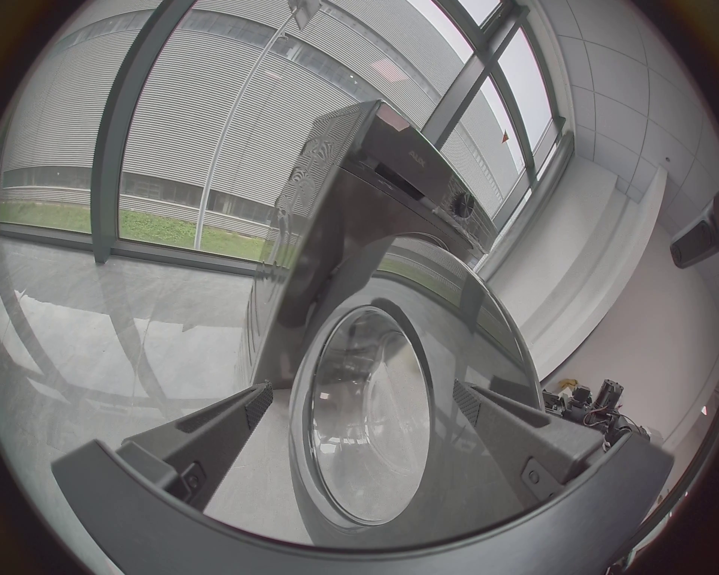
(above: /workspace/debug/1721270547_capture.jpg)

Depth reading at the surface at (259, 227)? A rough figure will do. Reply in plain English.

By my estimate, the surface at (259, 227) is 38 inches from the camera.

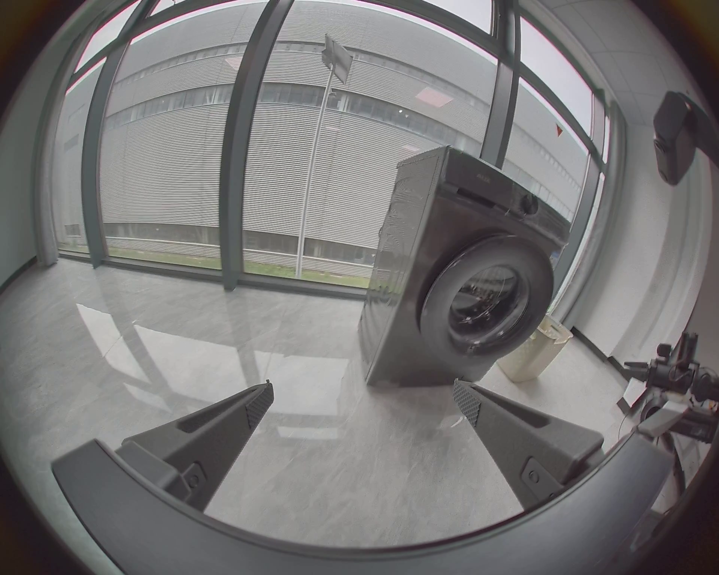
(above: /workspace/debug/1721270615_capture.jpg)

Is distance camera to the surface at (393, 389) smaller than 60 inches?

Yes

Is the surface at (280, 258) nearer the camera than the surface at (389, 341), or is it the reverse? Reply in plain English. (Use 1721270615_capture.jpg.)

Depth-wise, of the surface at (280, 258) and the surface at (389, 341), the nearer is the surface at (389, 341).

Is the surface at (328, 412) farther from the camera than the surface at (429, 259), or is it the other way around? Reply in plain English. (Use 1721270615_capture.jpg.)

Out of the surface at (328, 412) and the surface at (429, 259), the one further from the camera is the surface at (328, 412).

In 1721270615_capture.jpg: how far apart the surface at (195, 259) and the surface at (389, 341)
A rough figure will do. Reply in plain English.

distance from the surface at (195, 259) to the surface at (389, 341) is roughly 54 inches

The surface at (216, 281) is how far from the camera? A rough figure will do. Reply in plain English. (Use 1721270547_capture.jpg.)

The camera's distance to the surface at (216, 281) comes out to 34 inches.

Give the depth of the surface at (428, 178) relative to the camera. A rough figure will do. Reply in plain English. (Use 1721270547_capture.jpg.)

The surface at (428, 178) sits 13 inches from the camera.

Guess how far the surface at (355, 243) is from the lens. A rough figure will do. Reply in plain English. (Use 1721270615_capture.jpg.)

The surface at (355, 243) has a depth from the camera of 48 inches.

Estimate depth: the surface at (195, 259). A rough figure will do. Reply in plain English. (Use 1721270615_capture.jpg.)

The z-distance from the camera to the surface at (195, 259) is 43 inches.

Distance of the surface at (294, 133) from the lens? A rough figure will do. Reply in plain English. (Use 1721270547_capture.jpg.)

The camera is separated from the surface at (294, 133) by 29 inches.

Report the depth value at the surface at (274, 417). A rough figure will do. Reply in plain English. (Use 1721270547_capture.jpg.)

Along the camera's viewing axis, the surface at (274, 417) is 21 inches out.

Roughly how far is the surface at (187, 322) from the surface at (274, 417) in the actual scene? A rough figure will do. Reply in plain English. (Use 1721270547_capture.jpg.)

The actual distance between the surface at (187, 322) and the surface at (274, 417) is close to 20 inches.

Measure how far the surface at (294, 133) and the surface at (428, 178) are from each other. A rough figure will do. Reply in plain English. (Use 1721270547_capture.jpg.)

The distance of the surface at (294, 133) from the surface at (428, 178) is about 31 inches.

